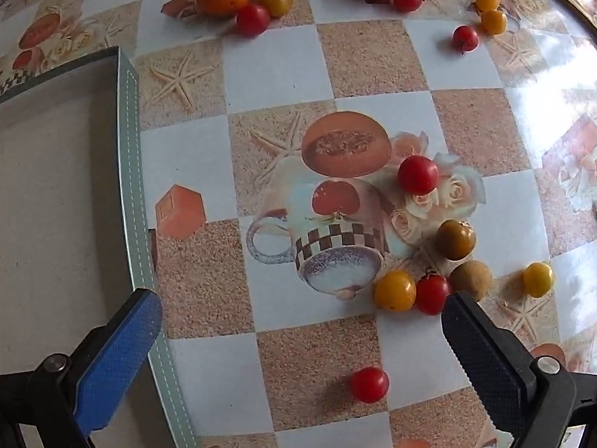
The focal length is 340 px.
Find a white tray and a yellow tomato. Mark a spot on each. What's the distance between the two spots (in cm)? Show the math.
White tray: at (24, 204), depth ≈ 17.7 cm
Yellow tomato: at (394, 290), depth ≈ 16.1 cm
Gap in the image plane ≈ 24.4 cm
Depth gap = 17.7 − 16.1 = 1.6 cm
Distance = √(gap in the image plane² + depth gap²) = √(24.4² + 1.6²) = 24.5 cm
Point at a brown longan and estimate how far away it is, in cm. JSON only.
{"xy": [470, 279], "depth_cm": 15.8}
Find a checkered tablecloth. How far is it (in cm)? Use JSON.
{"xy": [363, 62], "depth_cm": 20.9}
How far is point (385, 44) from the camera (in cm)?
21.3
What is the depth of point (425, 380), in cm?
16.4
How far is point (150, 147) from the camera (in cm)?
19.3
